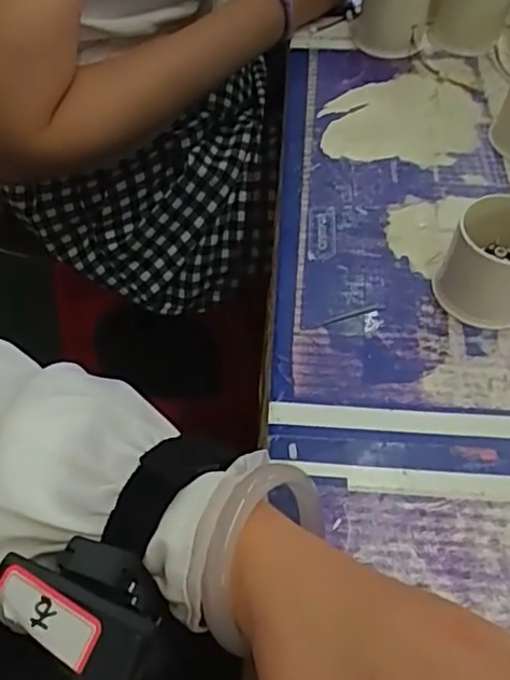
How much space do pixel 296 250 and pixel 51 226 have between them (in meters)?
0.314

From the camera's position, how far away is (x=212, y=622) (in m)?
0.231

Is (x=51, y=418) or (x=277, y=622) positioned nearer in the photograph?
(x=277, y=622)

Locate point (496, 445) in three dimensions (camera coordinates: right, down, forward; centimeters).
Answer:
(11.6, 5.1, 31.4)

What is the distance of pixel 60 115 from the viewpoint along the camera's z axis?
0.470 meters

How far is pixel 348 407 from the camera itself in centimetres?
32.7

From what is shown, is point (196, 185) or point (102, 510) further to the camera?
point (196, 185)

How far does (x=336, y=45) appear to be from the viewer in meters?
0.524

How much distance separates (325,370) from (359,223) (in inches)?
4.66

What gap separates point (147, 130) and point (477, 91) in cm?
26.0

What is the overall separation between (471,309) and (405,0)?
265mm

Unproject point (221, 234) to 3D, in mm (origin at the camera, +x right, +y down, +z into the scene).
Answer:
(-33, -101, 607)

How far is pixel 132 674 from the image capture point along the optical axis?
21.7 cm

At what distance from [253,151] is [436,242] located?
0.873 feet

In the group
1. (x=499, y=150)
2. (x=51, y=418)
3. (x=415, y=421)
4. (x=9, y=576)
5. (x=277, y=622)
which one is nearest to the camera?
(x=277, y=622)

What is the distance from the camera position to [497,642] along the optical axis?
193mm

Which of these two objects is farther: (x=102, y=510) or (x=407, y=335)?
(x=407, y=335)

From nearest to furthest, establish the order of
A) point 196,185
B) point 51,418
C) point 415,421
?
point 51,418 → point 415,421 → point 196,185

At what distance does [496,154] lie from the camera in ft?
1.440

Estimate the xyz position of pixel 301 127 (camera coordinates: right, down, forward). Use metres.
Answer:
(0.033, -0.151, 0.452)

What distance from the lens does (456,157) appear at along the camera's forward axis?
1.439 feet

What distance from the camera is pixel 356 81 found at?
48.6 centimetres

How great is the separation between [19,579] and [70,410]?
72 millimetres
